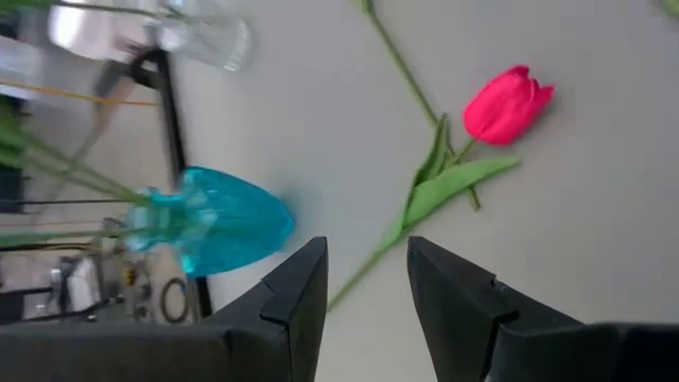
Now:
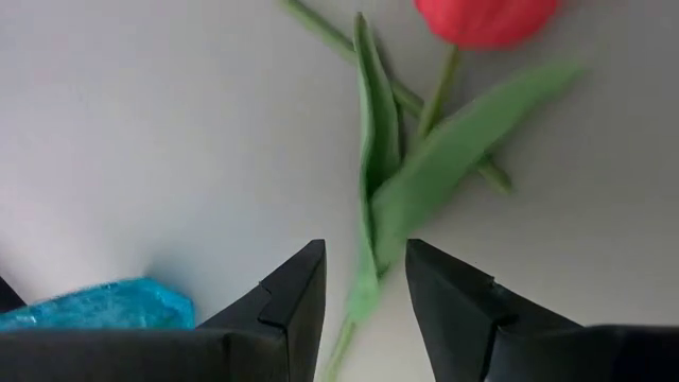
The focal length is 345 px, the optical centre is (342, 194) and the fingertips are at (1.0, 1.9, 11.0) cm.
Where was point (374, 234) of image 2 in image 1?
[409, 204]
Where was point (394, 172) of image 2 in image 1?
[431, 179]
